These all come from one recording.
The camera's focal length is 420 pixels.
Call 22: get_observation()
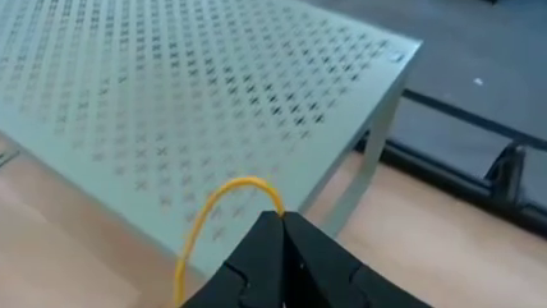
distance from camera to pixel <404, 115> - 1.8 m
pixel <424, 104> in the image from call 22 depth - 1.9 m
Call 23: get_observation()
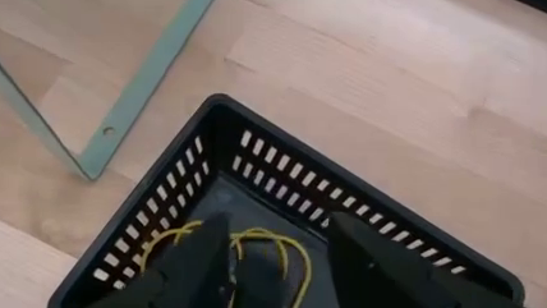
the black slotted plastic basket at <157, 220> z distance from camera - 0.2 m
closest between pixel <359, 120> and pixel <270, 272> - pixel <270, 272>
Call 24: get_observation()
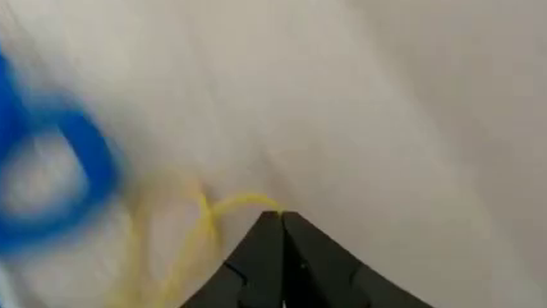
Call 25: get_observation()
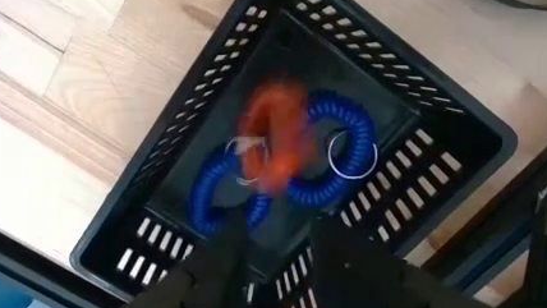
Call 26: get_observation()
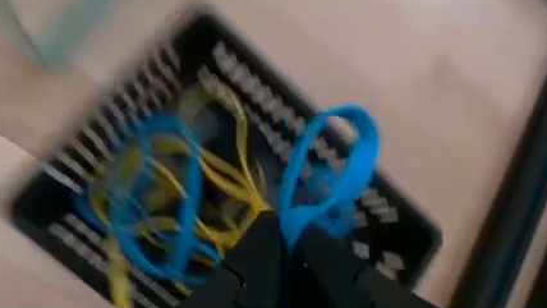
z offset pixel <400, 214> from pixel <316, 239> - 0.1 m
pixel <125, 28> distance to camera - 0.2 m
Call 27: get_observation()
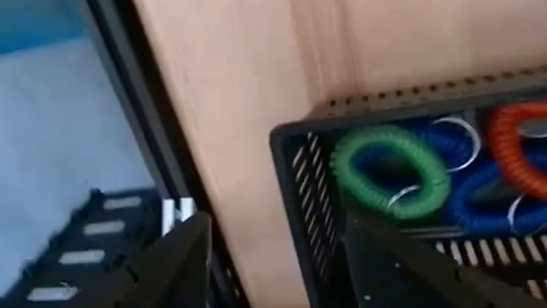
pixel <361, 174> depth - 0.2 m
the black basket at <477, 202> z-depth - 0.2 m
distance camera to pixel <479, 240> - 0.2 m
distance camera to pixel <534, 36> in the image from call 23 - 0.3 m
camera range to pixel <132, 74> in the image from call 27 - 0.2 m
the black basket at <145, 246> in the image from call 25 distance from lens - 0.2 m
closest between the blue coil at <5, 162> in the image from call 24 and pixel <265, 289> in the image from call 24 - pixel <265, 289> in the image from call 24
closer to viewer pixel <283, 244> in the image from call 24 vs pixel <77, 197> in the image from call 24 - pixel <283, 244> in the image from call 24
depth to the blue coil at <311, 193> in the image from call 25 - 0.2 m
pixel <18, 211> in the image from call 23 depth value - 0.2 m
